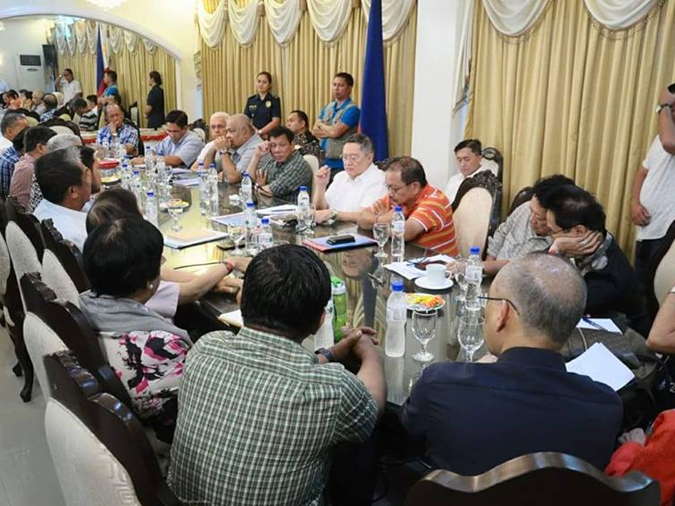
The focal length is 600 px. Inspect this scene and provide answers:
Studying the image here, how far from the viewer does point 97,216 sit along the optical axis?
2312 millimetres

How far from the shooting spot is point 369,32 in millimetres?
5000

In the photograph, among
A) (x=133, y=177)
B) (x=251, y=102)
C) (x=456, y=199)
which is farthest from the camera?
(x=251, y=102)

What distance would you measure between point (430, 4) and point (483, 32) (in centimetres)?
49

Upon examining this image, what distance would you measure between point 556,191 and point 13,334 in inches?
103

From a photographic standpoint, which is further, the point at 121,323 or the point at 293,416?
the point at 121,323

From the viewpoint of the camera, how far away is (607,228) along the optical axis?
4.00 metres

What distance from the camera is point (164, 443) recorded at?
182cm

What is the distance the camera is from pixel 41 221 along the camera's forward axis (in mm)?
2424

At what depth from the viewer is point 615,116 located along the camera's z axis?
3.94 meters

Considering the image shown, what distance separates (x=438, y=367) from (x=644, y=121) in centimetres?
323

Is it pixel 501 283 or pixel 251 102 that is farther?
pixel 251 102

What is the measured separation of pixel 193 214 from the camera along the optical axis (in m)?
3.65

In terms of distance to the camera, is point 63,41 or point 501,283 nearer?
point 501,283

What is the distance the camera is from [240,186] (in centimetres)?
444

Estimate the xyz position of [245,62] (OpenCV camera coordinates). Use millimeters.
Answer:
(-1192, -2465, 7762)

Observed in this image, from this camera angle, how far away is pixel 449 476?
2.89ft

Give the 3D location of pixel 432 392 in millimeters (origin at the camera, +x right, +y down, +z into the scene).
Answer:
(197, 288, 1244)

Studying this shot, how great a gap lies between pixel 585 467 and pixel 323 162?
4.44 m

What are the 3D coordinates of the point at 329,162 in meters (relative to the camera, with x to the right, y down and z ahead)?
(-0.08, -0.85, 5.65)

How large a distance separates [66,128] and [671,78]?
19.4ft

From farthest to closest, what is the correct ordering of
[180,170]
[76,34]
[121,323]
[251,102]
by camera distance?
[76,34], [251,102], [180,170], [121,323]

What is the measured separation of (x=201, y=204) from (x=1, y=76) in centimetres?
1300
